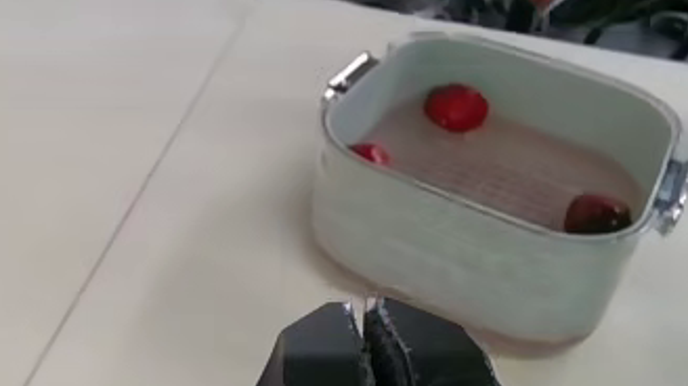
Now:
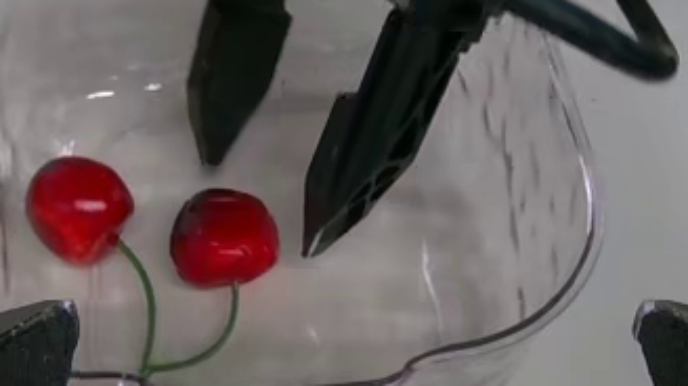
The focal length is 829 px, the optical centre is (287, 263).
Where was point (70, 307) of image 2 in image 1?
on the gripper
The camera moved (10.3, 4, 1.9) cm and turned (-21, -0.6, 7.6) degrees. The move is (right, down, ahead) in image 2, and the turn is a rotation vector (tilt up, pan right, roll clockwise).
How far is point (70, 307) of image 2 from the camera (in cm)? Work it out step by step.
In image 1: it moves with the camera, so can't triangulate
Depth ≈ 9.6 cm
